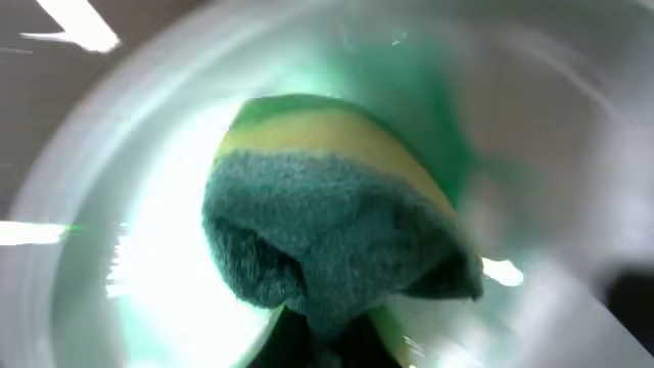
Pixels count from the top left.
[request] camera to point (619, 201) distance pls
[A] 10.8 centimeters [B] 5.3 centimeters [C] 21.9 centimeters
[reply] A
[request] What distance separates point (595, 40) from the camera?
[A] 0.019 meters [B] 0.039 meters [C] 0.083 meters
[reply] C
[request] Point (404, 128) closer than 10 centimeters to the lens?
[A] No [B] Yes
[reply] B
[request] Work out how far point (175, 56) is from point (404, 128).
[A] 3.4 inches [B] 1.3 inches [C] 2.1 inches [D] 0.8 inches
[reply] C
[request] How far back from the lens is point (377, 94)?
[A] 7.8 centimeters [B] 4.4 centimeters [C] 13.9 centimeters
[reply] A
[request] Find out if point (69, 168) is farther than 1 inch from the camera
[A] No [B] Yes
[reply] B
